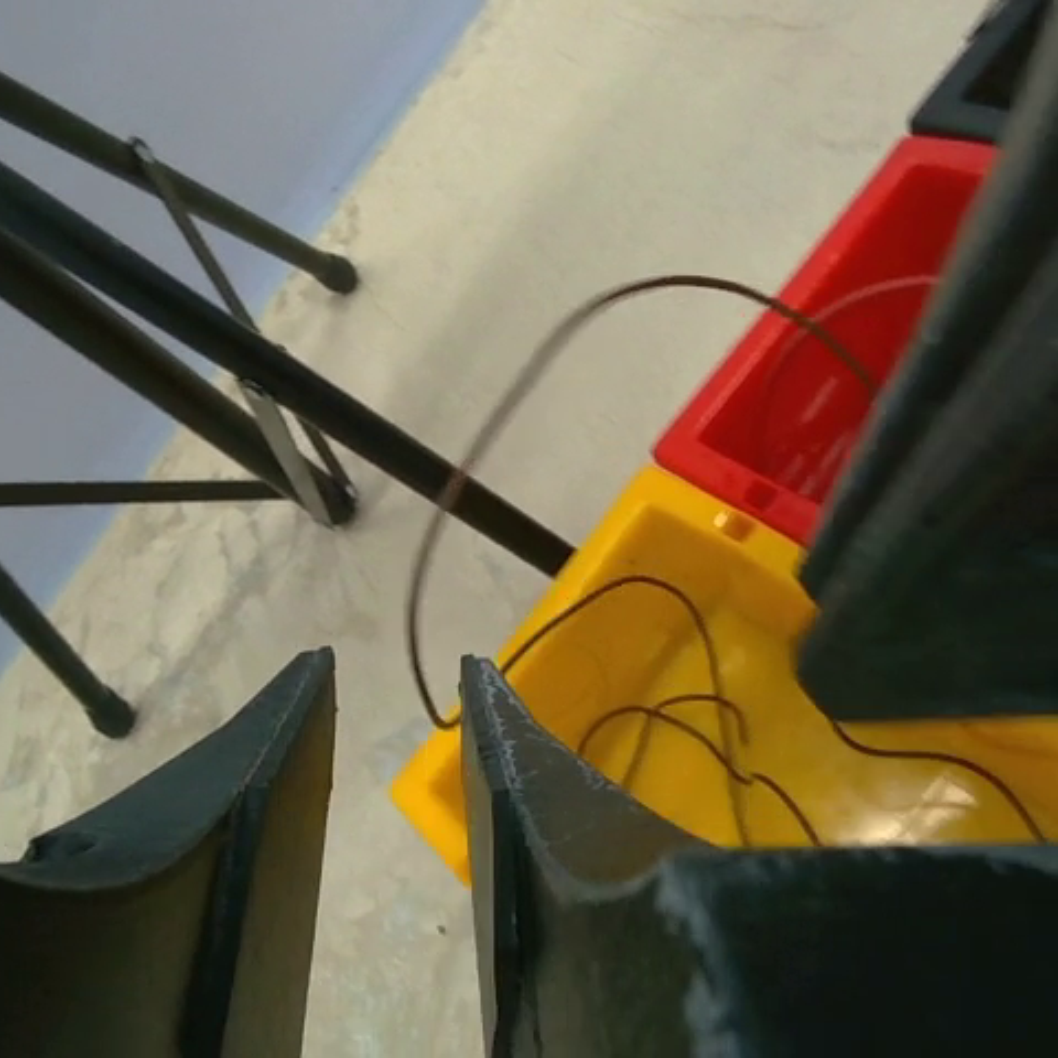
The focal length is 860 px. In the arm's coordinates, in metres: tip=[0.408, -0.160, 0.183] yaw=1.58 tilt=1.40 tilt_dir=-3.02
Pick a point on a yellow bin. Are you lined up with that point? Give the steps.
Yellow bin: pixel (631, 649)
Going straight down, the gripper lands at: (682, 837)
Error right in the image ≈ 0.001 m
Error up in the image ≈ 0.052 m
Image right, in the arm's axes = (cos(yaw), sin(yaw)) = (cos(1.58), sin(1.58)) = (-0.009, 1.000)
Image up, in the arm's axes = (-sin(yaw), cos(yaw)) = (-1.000, -0.009)
Move = error right * image right + error up * image up = 0.001 * (-0.009, 1.000) + 0.052 * (-1.000, -0.009) = (-0.052, 0.001) m
New position = tip + move = (0.408, -0.160) + (-0.052, 0.001) = (0.356, -0.159) m
Length of the move = sqrt((-0.052)^2 + 0.001^2) = 0.052 m
Lined up (within 0.02 m)? 0.052 >= 0.02, so no
